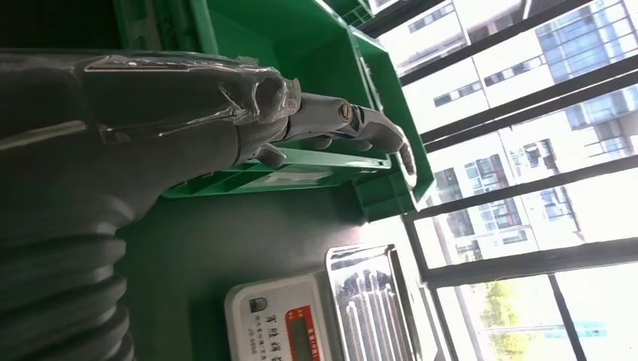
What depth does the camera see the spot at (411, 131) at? I'd estimate 72.2 cm.
